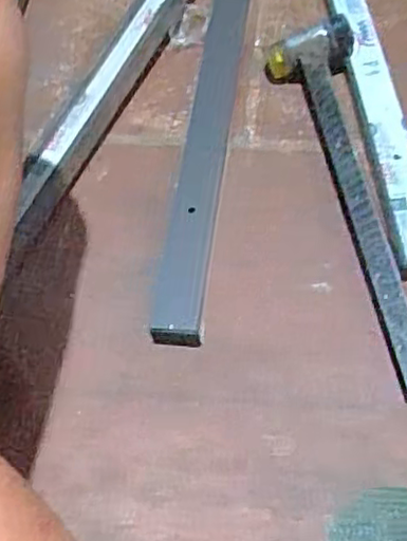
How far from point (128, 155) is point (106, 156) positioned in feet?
0.06

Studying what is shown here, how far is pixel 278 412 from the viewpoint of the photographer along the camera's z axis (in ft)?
1.64

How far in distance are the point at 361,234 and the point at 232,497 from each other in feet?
0.72

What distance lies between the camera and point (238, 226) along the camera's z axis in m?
0.60

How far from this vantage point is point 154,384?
52.1 centimetres

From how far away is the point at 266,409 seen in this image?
1.645 feet

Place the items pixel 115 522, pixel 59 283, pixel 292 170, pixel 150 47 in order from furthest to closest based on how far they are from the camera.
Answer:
pixel 150 47
pixel 292 170
pixel 59 283
pixel 115 522

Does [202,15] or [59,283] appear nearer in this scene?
[59,283]

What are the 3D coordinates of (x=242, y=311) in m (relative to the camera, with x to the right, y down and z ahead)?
(0.030, 0.031, 0.548)

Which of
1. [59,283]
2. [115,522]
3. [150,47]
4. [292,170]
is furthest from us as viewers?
[150,47]

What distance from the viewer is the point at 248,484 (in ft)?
1.56

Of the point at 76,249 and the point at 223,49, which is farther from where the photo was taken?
the point at 223,49

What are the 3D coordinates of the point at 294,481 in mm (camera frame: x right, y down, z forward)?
(60, 140, 474)

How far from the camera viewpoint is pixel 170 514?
469 millimetres

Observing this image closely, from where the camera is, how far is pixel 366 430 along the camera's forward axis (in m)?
0.48

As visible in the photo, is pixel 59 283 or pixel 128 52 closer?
pixel 59 283

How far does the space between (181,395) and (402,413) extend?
0.15 meters

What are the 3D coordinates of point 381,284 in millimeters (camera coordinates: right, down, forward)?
(130, 10, 516)

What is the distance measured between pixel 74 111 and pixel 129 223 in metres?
0.11

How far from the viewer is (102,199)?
1.987ft

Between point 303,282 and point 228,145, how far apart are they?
14.8 centimetres

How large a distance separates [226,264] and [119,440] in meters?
0.16

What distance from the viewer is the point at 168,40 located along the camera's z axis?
27.01 inches
